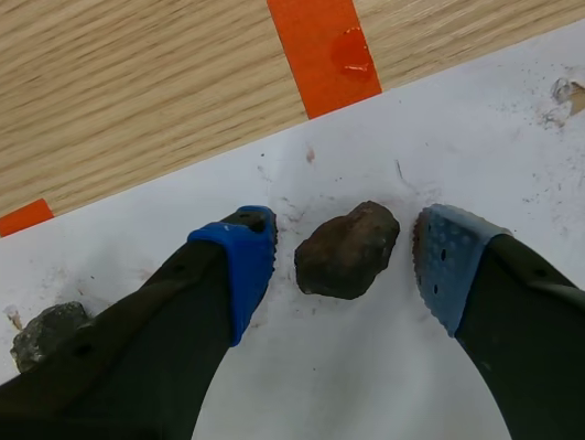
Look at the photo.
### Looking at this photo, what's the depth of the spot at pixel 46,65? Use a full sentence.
The z-distance from the camera to the spot at pixel 46,65 is 12.2 cm.

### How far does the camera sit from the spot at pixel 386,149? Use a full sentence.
The distance from the camera to the spot at pixel 386,149 is 11.4 cm.

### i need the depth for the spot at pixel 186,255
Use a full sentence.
Looking through the camera, the spot at pixel 186,255 is about 10.7 cm away.

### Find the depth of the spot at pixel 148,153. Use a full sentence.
In camera coordinates, the spot at pixel 148,153 has a depth of 12.4 cm.

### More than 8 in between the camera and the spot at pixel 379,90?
no

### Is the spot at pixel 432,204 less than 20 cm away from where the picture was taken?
yes

